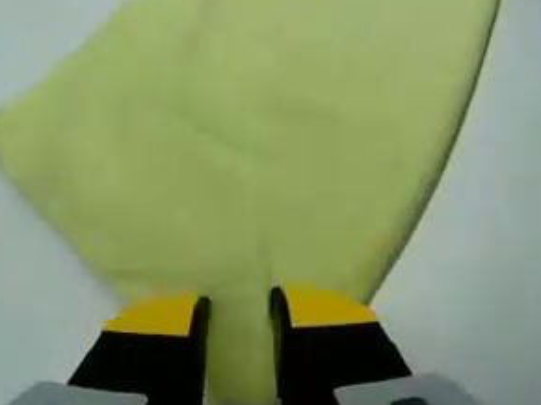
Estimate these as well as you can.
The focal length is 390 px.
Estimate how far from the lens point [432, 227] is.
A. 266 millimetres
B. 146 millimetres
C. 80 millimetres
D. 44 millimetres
B
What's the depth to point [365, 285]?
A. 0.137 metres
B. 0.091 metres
A
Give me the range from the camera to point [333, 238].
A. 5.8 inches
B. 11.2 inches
A
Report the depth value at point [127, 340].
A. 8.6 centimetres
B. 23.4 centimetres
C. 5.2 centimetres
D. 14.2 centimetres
A
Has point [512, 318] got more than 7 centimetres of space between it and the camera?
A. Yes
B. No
A
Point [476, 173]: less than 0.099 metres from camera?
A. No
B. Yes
A
